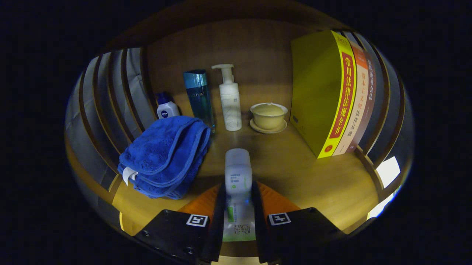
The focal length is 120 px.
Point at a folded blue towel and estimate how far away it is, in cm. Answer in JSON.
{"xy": [166, 156], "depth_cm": 15.1}
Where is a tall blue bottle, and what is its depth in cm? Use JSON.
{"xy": [199, 97], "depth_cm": 24.7}
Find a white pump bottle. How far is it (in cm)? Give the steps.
Position in the image: (230, 99)
Endpoints: (220, 99), (239, 94)
Span in pixels = sqrt((239 - 220)^2 + (99 - 94)^2) = 20 px
Physical span ≈ 4.5 cm
Depth = focal length * physical span / span in pixels = 120 * 4.5 / 20 = 27.0 cm
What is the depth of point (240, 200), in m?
0.112
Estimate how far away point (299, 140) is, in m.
0.253
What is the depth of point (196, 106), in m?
0.259
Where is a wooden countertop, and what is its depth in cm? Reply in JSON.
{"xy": [295, 173], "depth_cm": 18.0}
